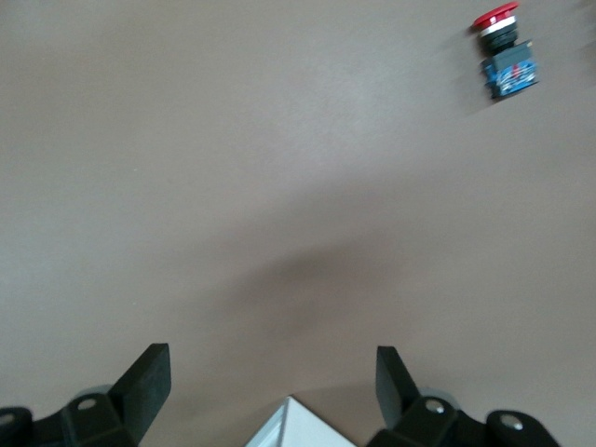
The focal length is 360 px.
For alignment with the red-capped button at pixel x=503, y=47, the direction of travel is right.
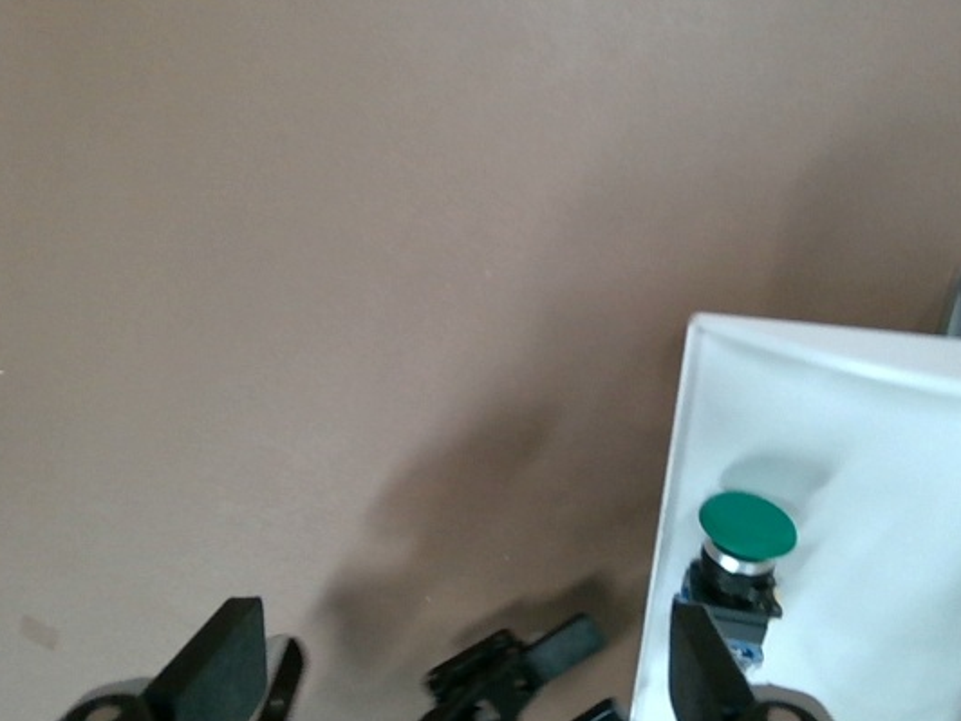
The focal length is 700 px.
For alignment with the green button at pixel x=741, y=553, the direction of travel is right.
